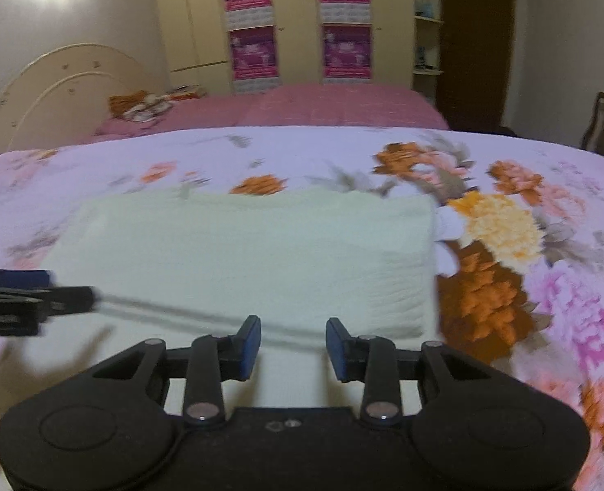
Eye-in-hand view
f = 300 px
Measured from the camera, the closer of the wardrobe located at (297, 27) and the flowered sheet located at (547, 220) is the flowered sheet.
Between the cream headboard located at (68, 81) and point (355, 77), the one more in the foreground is the cream headboard located at (68, 81).
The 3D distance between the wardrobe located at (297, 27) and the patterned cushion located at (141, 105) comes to 1.30 m.
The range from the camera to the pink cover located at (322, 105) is 1.42 m.
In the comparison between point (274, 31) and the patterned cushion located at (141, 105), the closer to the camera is the patterned cushion located at (141, 105).
